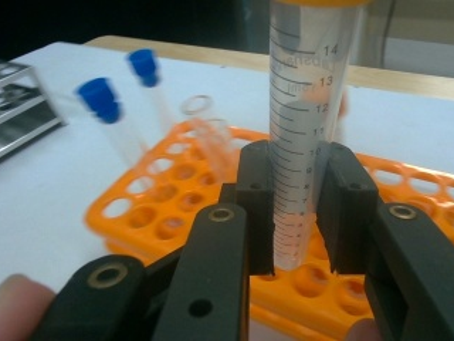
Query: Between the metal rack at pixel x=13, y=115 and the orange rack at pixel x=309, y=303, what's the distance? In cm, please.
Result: About 36.2 cm.
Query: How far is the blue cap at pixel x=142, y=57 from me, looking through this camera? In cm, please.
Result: About 18.6 cm.
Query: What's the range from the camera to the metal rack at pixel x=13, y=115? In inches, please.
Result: About 12.8 in.
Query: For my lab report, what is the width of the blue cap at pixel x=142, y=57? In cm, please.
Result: About 1.4 cm.
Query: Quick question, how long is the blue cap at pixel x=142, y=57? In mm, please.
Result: About 22 mm.
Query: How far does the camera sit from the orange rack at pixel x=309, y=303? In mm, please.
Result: About 147 mm.
